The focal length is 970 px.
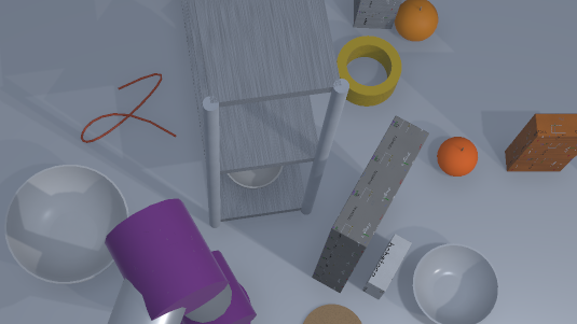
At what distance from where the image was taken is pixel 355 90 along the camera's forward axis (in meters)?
1.632

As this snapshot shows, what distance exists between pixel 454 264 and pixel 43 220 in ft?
2.200

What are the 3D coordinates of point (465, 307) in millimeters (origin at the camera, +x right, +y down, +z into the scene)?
(284, 234, 1566)

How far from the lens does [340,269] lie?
144.0cm

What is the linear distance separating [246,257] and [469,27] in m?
0.575

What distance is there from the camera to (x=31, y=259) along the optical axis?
4.995ft

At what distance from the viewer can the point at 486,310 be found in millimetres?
1536

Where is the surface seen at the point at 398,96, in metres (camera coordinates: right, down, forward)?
(0.189, -0.113, 1.686)

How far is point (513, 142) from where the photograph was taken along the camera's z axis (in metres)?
1.613

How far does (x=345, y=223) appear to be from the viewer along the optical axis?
128.7 centimetres

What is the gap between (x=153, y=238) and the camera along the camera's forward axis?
104.6 cm

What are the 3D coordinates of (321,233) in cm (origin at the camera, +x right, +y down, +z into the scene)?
(5.5, 11.7, 159.7)

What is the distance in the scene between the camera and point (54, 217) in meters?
1.572

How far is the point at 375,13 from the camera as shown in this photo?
5.488ft
